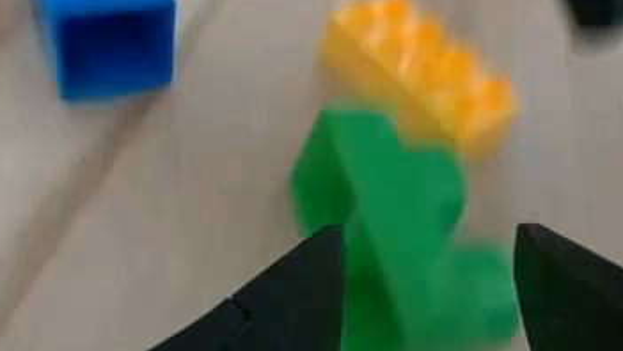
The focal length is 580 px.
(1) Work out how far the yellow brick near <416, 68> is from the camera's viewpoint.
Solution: 176 millimetres.
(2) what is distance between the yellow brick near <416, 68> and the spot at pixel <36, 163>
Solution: 109 millimetres.
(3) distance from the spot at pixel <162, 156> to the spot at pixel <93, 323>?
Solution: 49 millimetres.
